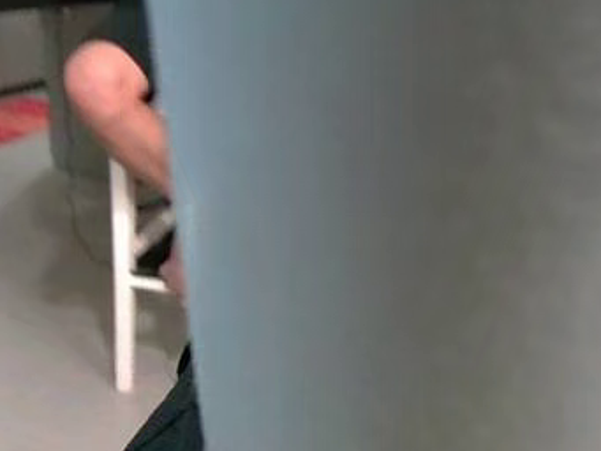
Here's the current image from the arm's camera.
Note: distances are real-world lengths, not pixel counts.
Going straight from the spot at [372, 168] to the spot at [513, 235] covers 0.01 meters.
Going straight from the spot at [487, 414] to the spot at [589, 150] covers 0.02 meters.
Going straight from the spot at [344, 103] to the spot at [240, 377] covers 0.03 meters.
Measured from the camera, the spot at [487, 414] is 0.05 meters away.
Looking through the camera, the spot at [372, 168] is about 0.05 meters away.
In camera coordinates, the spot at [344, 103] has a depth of 0.05 meters.
